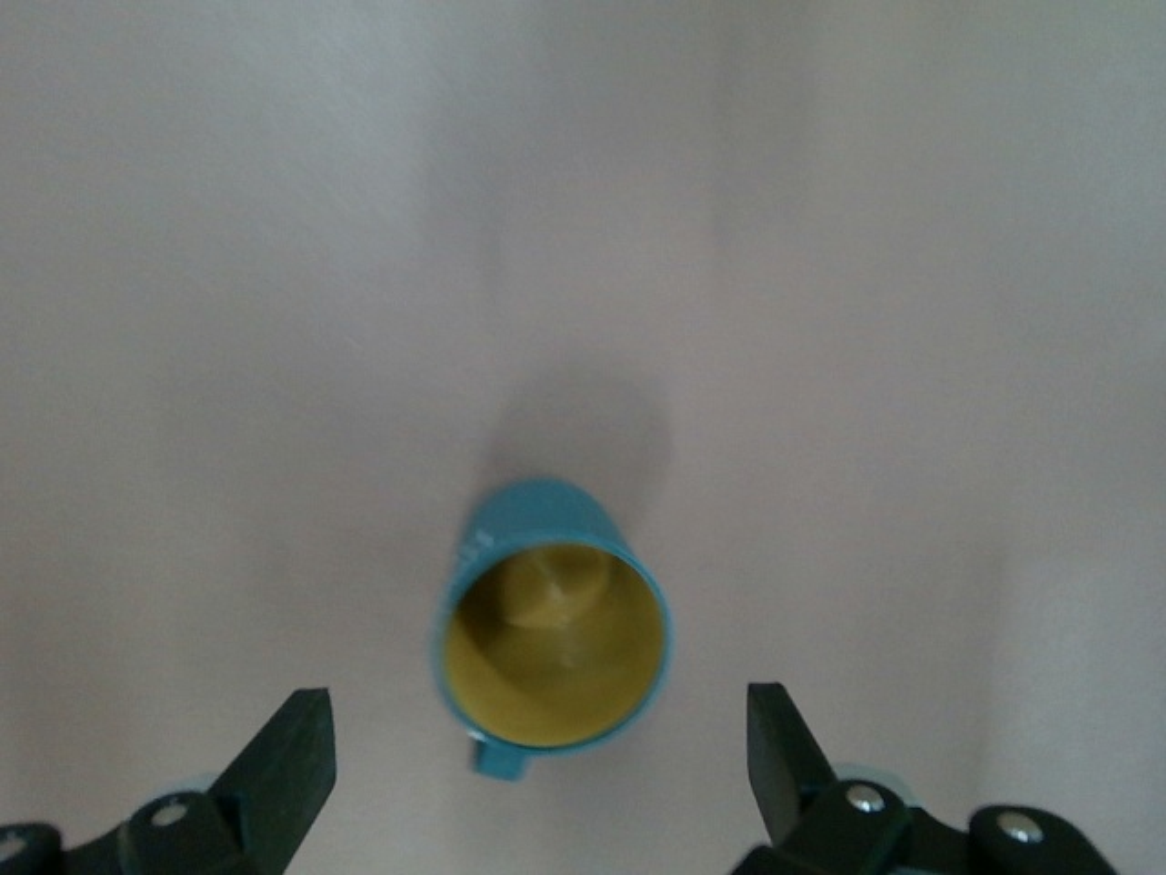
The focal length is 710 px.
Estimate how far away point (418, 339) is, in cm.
29.7
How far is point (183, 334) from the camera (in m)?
0.285
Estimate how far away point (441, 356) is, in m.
0.300
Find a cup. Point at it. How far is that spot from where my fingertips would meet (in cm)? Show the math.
Where the fingertips would meet: at (541, 697), depth: about 16.4 cm
Cup: at (552, 642), depth: about 30.3 cm
Ahead = object depth - fingertip depth = 30.3 - 16.4 = 13.9 cm
Right of the fingertips: about -0.4 cm
Down from the fingertips: about 2.7 cm
Straight-line distance = sqrt(ahead^2 + right^2 + down^2) = sqrt(13.9^2 + (-0.4)^2 + 2.7^2) = 14.2 cm
